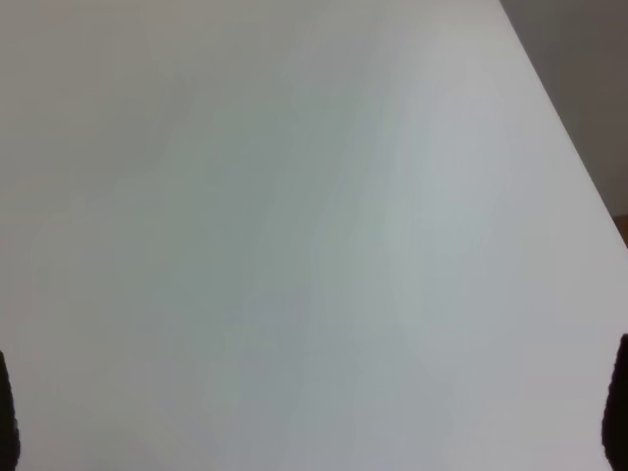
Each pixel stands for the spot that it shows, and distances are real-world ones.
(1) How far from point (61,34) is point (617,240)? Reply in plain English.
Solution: Roughly 15.4 inches.
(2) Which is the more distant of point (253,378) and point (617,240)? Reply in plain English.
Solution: Point (617,240) is further away.
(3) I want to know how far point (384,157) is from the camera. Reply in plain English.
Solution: The depth is 18.3 inches.
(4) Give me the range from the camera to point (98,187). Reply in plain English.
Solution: Maybe 16.7 inches.
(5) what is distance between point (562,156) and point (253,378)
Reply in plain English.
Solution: About 10.3 inches.
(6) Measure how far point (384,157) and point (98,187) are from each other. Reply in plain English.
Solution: That's roughly 7.1 inches.
